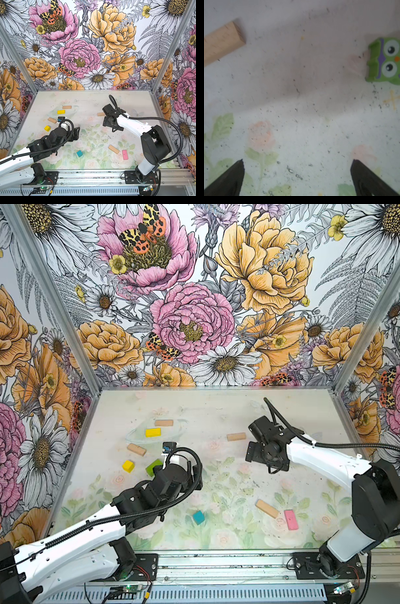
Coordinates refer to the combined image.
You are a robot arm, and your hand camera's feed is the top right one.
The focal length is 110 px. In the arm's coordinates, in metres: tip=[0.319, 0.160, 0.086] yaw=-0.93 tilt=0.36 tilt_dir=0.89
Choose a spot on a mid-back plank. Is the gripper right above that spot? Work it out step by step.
Mid-back plank: pixel (216, 45)
Going straight down, the gripper lands at: (301, 133)
Error right in the image ~ -0.112 m
Error up in the image ~ 0.116 m
Image right, in the arm's axes = (cos(yaw), sin(yaw)) = (cos(-0.93), sin(-0.93)) = (0.598, -0.802)
Image up, in the arm's axes = (-sin(yaw), cos(yaw)) = (0.802, 0.598)
Move = error right * image right + error up * image up = -0.112 * (0.598, -0.802) + 0.116 * (0.802, 0.598) = (0.026, 0.159) m
Goal = tip + move = (0.319, 0.160) + (0.026, 0.159) = (0.345, 0.319) m
Length of the move = sqrt(0.026**2 + 0.159**2) = 0.161 m
Lined up (within 0.02 m)? 0.161 >= 0.02, so no
